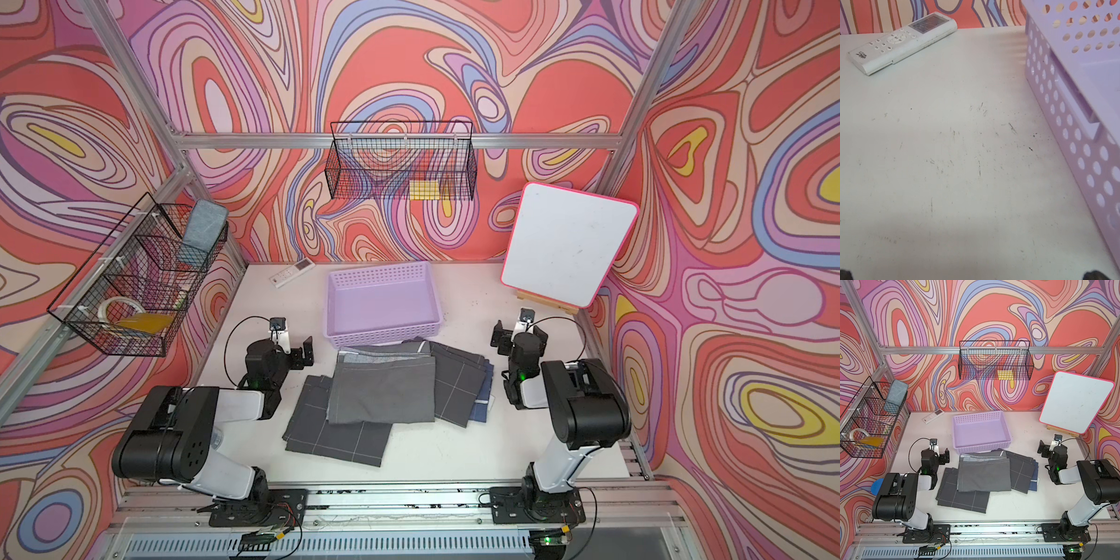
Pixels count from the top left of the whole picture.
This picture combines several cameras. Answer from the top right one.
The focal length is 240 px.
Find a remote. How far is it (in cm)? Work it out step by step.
Position in the image: (902, 41)
Endpoints: (855, 65), (953, 19)
Span in the image = sqrt((953 - 855)^2 + (65 - 19)^2) = 108 px
Real span: about 15.6 cm
Distance = focal length * real span / span in the image = 240 * 15.6 / 108 = 34.7 cm
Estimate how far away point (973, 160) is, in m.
0.221
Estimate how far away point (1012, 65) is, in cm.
31.0
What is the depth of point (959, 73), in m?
0.307
